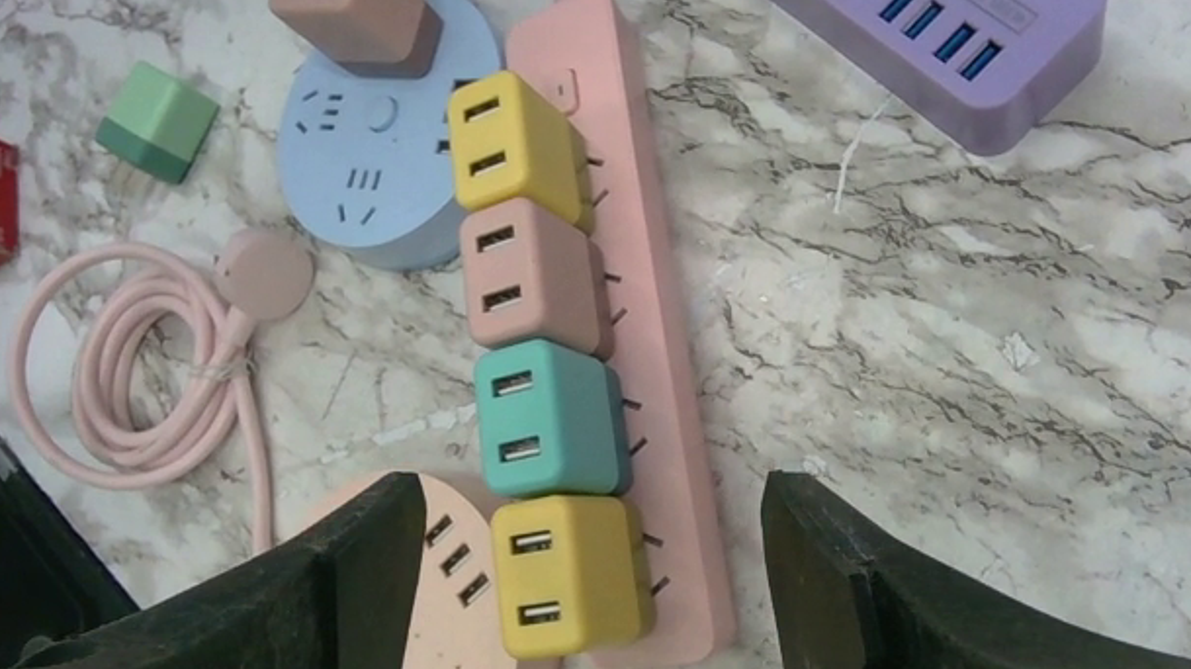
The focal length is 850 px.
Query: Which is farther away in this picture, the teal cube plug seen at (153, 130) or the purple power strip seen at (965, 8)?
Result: teal cube plug
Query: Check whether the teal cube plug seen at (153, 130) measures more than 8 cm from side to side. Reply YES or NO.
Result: NO.
